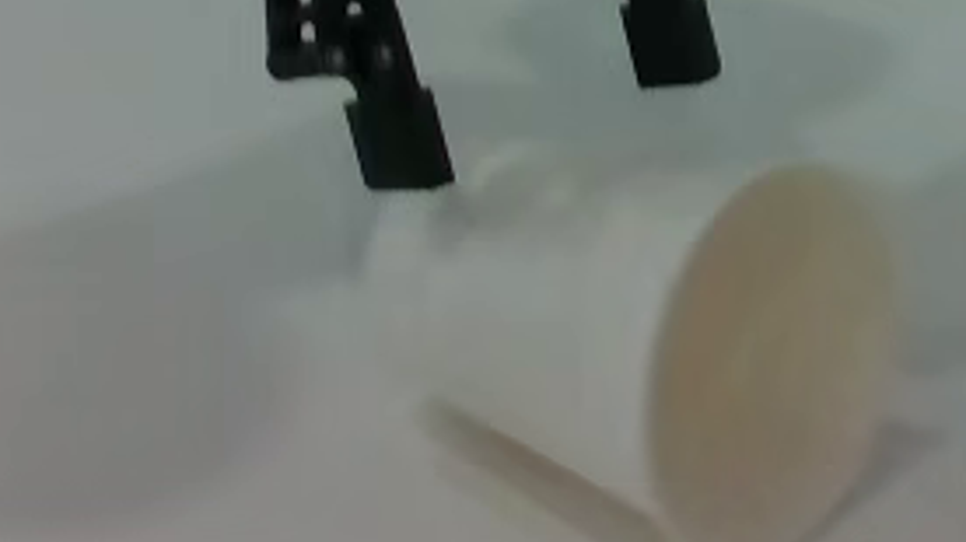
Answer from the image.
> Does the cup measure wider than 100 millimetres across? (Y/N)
N.
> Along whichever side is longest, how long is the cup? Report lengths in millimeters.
Roughly 94 millimetres.
